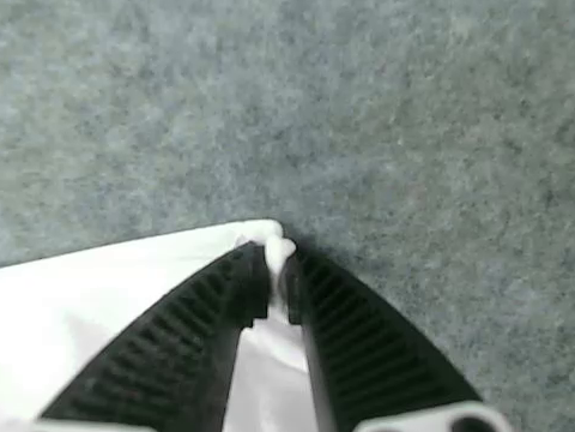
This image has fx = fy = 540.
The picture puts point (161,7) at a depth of 10.2 cm.
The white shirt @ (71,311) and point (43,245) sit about 1.6 cm from each other.
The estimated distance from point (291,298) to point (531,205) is 5.4 cm.
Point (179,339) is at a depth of 9.8 cm.
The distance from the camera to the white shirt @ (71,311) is 12.4 cm.
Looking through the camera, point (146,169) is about 11.4 cm away.
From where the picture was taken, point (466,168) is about 11.2 cm away.
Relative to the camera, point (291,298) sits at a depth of 11.7 cm.
